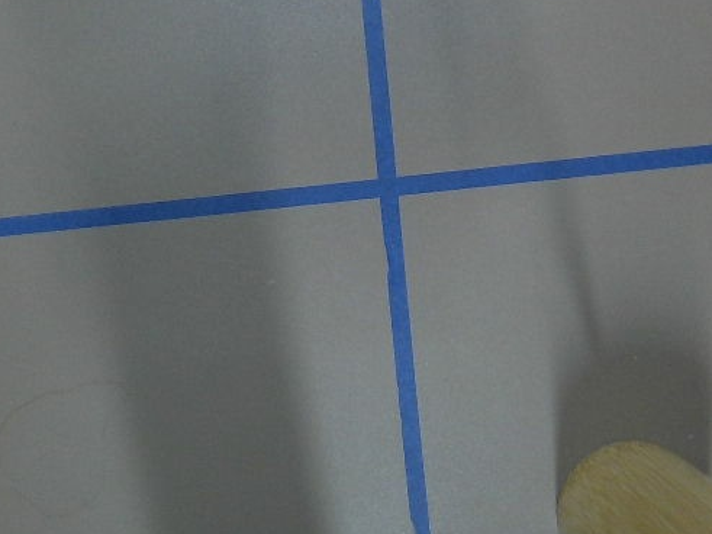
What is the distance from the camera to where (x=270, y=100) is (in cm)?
35.6

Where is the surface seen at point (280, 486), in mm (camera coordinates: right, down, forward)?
(-41, 120, 370)

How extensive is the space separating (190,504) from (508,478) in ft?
0.573

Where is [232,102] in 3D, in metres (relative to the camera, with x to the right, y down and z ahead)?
(-0.066, -0.088, 0.356)

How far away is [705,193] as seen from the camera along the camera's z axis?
352 millimetres

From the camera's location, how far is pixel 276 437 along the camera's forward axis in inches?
14.48

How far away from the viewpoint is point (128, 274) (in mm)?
364

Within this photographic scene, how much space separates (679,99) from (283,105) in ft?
0.683

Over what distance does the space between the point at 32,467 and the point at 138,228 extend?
14.6 cm

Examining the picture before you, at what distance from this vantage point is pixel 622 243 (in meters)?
0.355

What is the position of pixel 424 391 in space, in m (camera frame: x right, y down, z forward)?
(0.037, 0.067, 0.364)

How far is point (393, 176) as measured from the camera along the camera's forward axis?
356 millimetres

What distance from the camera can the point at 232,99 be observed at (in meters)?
0.356

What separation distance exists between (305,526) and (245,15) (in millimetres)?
277

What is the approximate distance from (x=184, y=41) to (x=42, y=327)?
17.3 centimetres

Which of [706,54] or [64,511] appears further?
[64,511]

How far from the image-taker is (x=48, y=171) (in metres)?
0.362

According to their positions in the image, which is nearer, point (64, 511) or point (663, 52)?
point (663, 52)

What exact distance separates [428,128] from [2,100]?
0.229 m

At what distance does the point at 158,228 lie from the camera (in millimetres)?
362

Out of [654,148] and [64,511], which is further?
[64,511]
